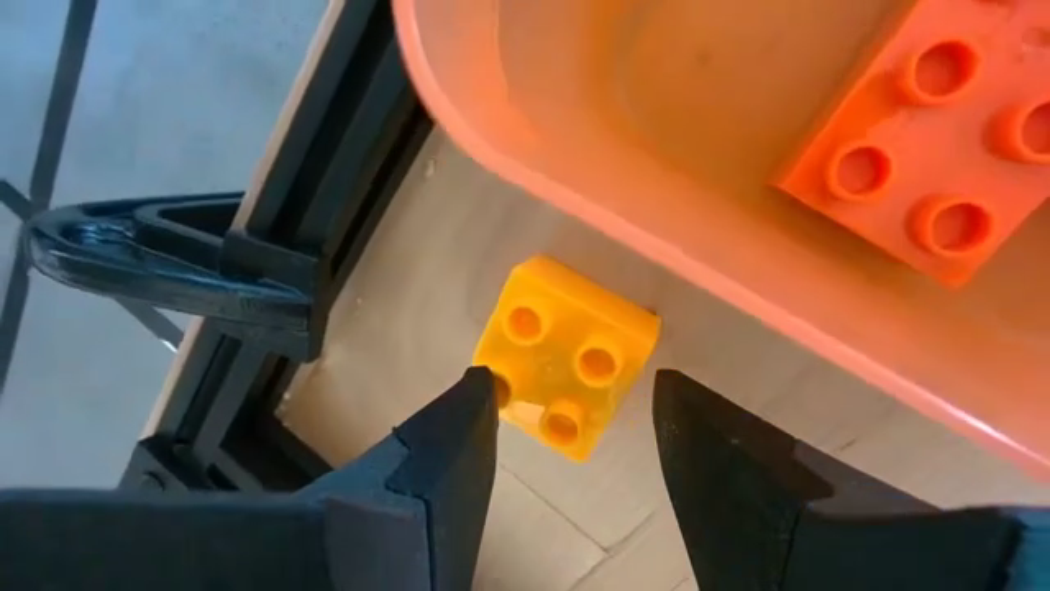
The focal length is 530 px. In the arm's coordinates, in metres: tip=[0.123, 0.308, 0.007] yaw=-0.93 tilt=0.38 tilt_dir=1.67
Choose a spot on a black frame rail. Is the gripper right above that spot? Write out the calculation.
Black frame rail: at (348, 145)
Going straight down, the gripper lands at: (578, 394)
Offset right in the picture ≈ -0.050 m
Offset up in the picture ≈ 0.052 m
Picture right, in the arm's axes = (cos(yaw), sin(yaw)) = (cos(-0.93), sin(-0.93)) = (0.598, -0.802)
Picture up, in the arm's axes = (-sin(yaw), cos(yaw)) = (0.802, 0.598)
Move = offset right × picture right + offset up × picture up = -0.050 × (0.598, -0.802) + 0.052 × (0.802, 0.598) = (0.012, 0.071) m
Goal = tip + move = (0.123, 0.308) + (0.012, 0.071) = (0.135, 0.379) m
Length of the move = √(0.012² + 0.071²) = 0.072 m
Lined up (within 0.02 m)? 0.072 ≥ 0.02, so no
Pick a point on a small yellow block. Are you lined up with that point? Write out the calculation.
Small yellow block: at (566, 352)
Going straight down, the gripper lands at: (578, 394)
Offset right in the picture ≈ -0.001 m
Offset up in the picture ≈ 0.011 m
Picture right, in the arm's axes = (cos(yaw), sin(yaw)) = (cos(-0.93), sin(-0.93)) = (0.598, -0.802)
Picture up, in the arm's axes = (-sin(yaw), cos(yaw)) = (0.802, 0.598)
Move = offset right × picture right + offset up × picture up = -0.001 × (0.598, -0.802) + 0.011 × (0.802, 0.598) = (0.008, 0.007) m
Goal = tip + move = (0.123, 0.308) + (0.008, 0.007) = (0.131, 0.315) m
Length of the move = √(0.008² + 0.007²) = 0.011 m
Lined up (within 0.02 m)? 0.011 < 0.02, so yes
